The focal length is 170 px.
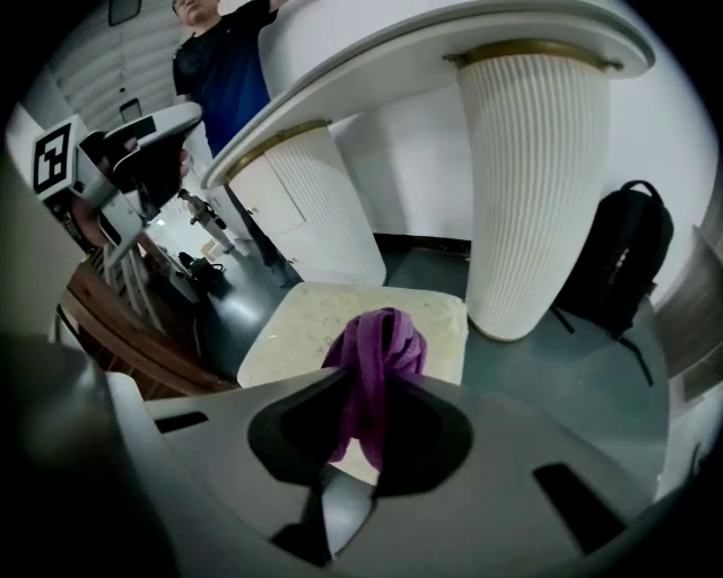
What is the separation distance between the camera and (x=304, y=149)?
0.39m

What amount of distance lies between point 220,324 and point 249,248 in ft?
5.26

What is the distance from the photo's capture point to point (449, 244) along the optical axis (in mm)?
832

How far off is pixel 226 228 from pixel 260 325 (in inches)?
147.86

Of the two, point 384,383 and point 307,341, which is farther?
point 307,341

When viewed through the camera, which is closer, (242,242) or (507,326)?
(507,326)

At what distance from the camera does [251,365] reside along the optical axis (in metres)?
0.26

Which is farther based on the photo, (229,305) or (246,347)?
(229,305)

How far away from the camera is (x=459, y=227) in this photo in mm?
731

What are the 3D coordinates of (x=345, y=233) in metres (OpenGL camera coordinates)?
(-0.059, 0.186, -0.602)

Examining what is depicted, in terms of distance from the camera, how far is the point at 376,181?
776 millimetres

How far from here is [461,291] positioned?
698 millimetres

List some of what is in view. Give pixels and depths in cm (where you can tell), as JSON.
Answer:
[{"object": "black backpack", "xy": [616, 271]}, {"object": "purple cloth", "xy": [374, 365], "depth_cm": 9.7}]

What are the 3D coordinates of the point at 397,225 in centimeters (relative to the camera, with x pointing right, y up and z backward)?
(20.3, 33.6, -92.5)

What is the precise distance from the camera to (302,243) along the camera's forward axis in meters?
0.56

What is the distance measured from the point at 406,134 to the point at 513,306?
715 mm

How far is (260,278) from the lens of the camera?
1.59 metres

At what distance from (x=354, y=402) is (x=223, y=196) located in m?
3.37
